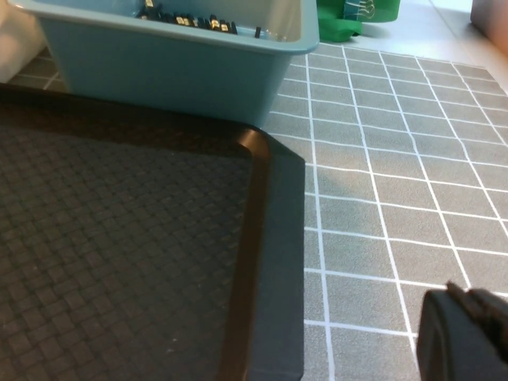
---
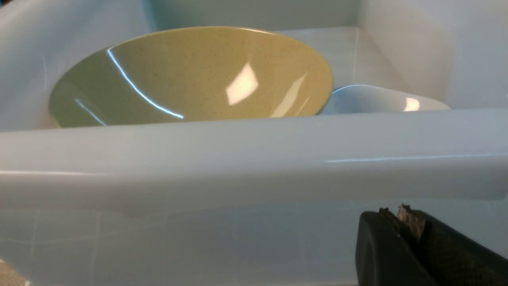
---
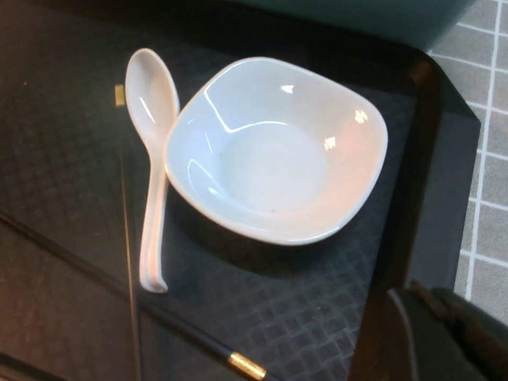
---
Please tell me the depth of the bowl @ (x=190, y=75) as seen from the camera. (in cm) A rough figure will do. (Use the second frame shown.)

Looks like 38 cm.

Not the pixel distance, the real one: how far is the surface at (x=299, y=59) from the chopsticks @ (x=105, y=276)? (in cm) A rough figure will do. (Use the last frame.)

I'd say 25 cm.

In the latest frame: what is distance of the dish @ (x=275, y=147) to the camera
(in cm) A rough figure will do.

Around 37 cm.

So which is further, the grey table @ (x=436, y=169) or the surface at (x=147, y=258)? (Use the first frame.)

The grey table @ (x=436, y=169) is further.

